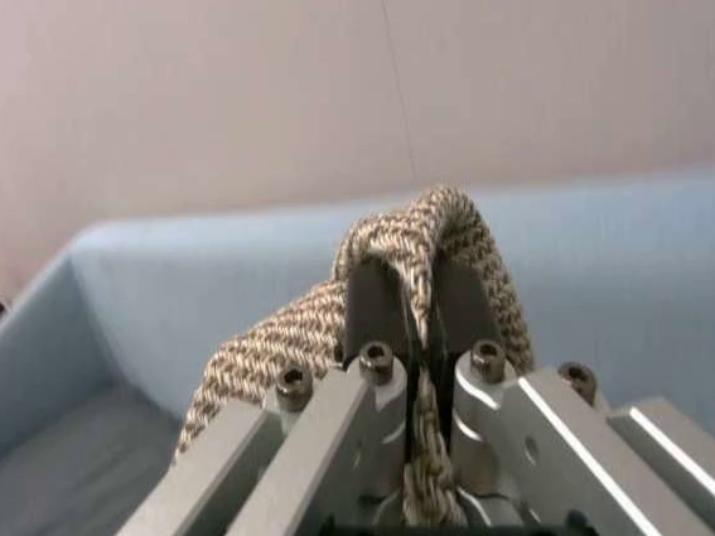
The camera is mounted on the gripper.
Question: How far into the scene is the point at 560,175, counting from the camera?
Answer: Estimated at 445 millimetres.

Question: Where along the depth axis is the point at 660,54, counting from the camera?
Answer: Estimated at 360 millimetres.

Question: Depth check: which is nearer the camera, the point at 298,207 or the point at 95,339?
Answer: The point at 298,207.

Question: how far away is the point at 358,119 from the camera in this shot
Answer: The depth is 596 millimetres.

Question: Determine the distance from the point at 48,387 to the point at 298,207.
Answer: Just about 1005 millimetres.

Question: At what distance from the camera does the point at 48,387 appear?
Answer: Roughly 1225 millimetres from the viewpoint.

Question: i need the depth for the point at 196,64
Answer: Roughly 806 millimetres from the viewpoint.

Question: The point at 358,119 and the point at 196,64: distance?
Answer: That's roughly 405 millimetres.

